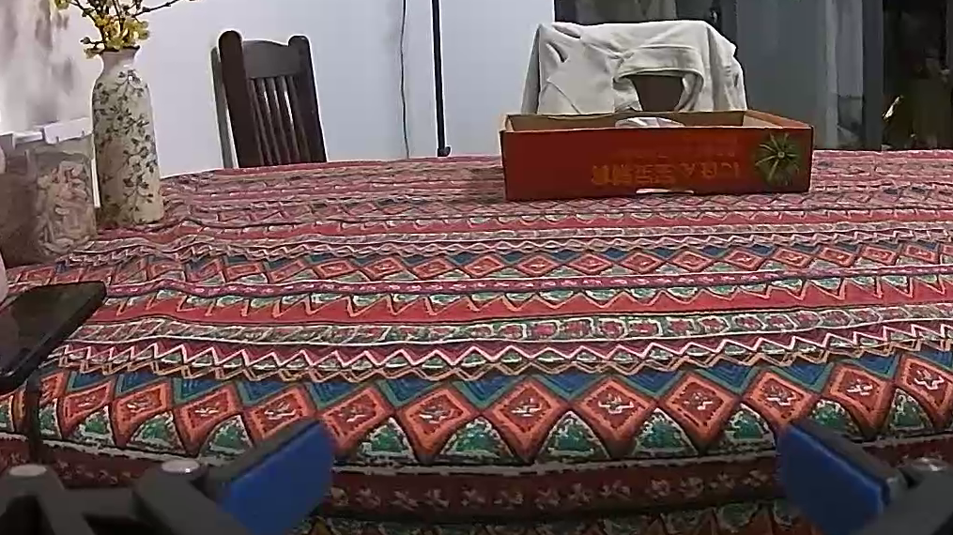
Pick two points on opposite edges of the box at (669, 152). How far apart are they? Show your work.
Actual size: about 32.4 cm
Endpoints: (503, 158), (812, 148)
Size in pixels = sqrt((812 - 503)^2 + (158 - 148)^2) = 309 px
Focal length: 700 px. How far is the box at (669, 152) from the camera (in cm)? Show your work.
Distance from the camera = focal length * actual size / size in pixels = 700 * 32.4 / 309 = 73.4 cm
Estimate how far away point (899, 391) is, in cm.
27.7
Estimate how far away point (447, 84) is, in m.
2.167
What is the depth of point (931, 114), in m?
3.708
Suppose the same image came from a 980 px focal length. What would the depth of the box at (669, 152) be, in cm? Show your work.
Distance from the camera = focal length * actual size / size in pixels = 980 * 32.4 / 309 = 102.8 cm
